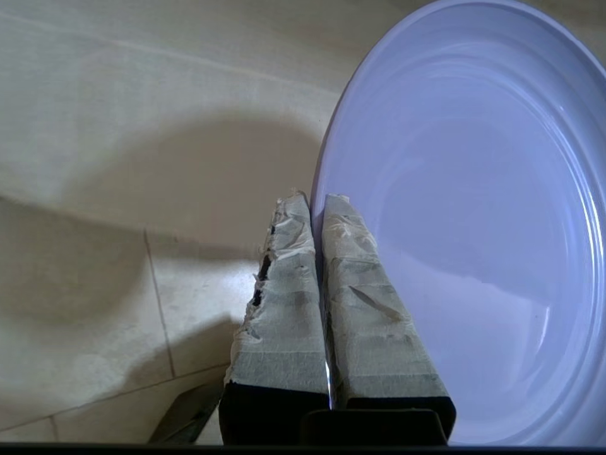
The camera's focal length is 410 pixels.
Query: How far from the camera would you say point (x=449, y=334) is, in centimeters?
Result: Approx. 17.4 centimeters
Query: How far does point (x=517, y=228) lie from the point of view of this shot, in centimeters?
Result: Approx. 19.2 centimeters
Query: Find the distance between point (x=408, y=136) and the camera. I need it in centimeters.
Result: Approx. 16.6 centimeters
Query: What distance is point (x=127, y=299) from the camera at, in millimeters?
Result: Approx. 626 millimeters
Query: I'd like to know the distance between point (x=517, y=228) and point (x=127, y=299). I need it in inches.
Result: Approx. 23.0 inches
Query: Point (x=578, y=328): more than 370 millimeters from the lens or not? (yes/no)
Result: No
